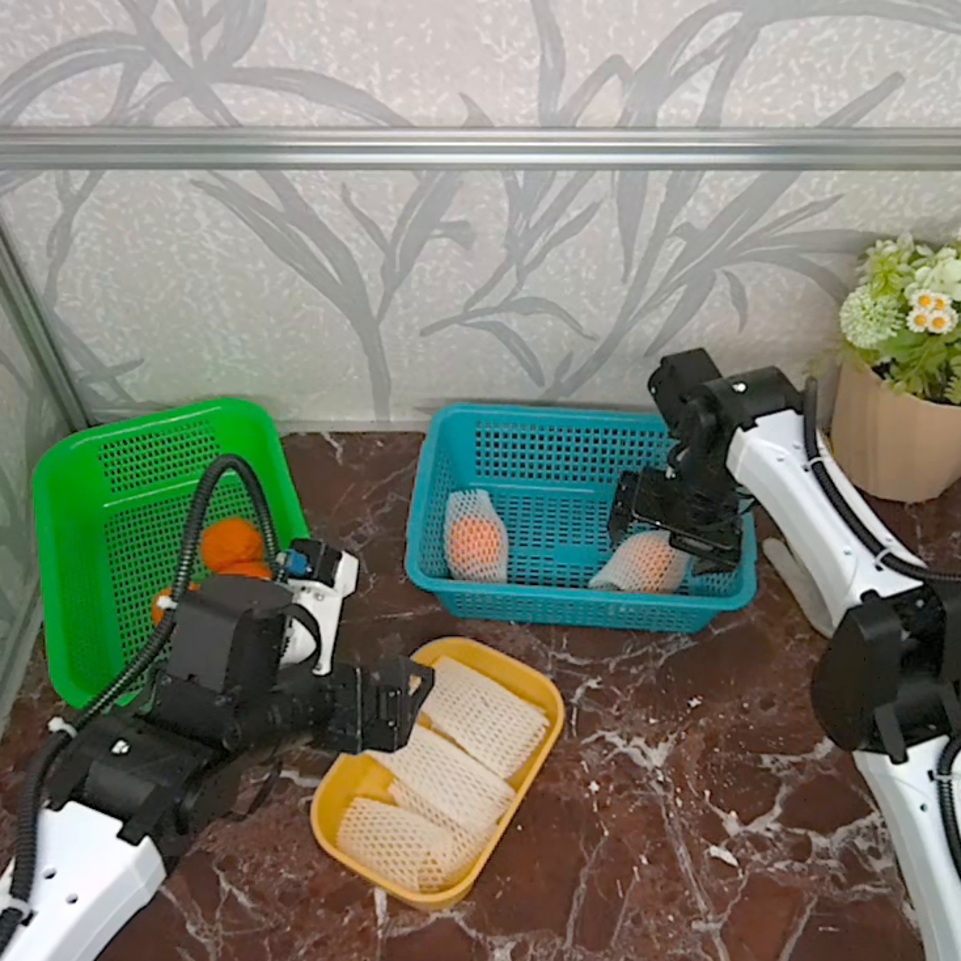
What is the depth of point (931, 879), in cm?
67.0
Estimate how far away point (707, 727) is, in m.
0.971
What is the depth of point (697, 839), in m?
0.893
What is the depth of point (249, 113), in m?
0.951
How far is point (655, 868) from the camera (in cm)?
87.7
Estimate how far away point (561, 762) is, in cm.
94.0
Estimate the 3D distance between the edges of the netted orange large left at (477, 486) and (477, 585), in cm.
12.0
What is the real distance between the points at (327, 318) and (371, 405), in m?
0.139
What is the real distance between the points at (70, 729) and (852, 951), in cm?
67.3
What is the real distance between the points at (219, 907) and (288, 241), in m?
0.683
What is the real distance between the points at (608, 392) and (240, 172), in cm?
51.0
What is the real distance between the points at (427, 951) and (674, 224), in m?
0.773
